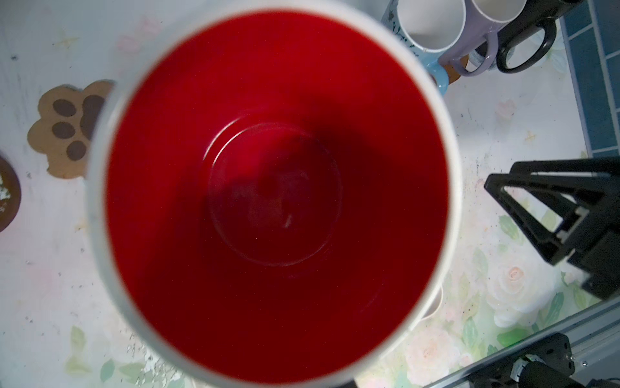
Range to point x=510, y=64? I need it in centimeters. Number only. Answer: 37.0
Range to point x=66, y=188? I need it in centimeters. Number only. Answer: 27.1
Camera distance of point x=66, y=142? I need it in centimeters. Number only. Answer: 27.0
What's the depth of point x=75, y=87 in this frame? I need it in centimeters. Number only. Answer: 27.1
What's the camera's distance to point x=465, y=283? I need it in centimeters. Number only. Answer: 36.2
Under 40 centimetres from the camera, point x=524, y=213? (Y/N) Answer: Y
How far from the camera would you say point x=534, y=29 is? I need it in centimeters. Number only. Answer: 29.4
